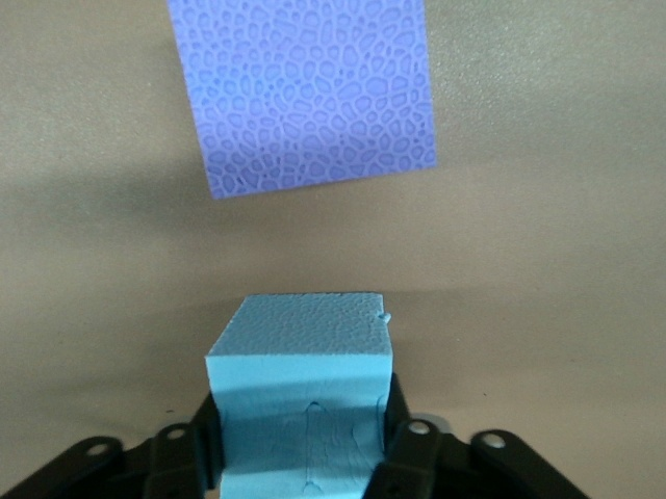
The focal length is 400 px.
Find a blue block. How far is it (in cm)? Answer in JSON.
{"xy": [299, 364], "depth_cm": 12.3}
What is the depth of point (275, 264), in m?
0.170
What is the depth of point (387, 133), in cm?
10.2
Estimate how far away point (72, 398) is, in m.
0.190
